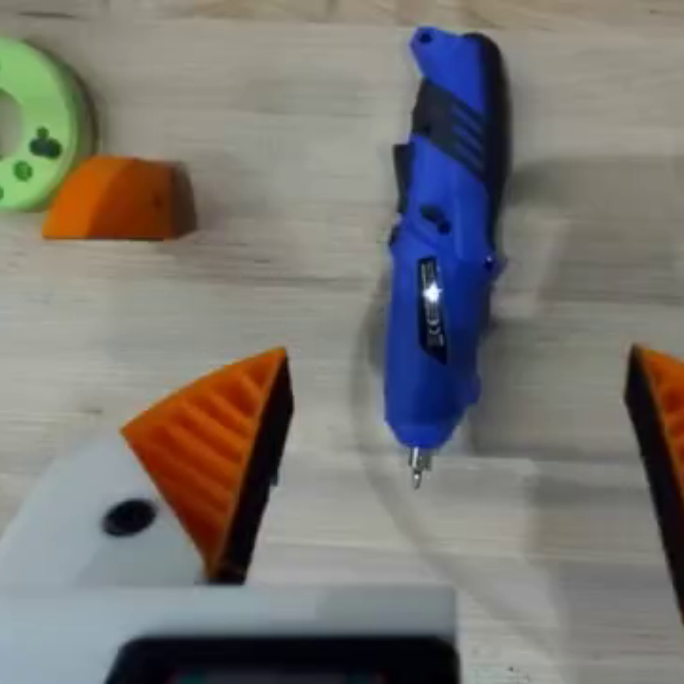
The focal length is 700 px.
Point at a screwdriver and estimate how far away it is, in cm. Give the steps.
Pixel: (445, 257)
Edge pixels: (390, 254), (500, 261)
Size in the image = √((500 - 390)² + (261 - 254)²) = 110 px
Actual size ≈ 5.4 cm
Distance from the camera = focal length × actual size / size in the image = 700 × 5.4 / 110 = 34.4 cm
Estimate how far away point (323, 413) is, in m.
0.383
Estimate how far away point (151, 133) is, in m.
0.368
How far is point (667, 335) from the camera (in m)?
0.371
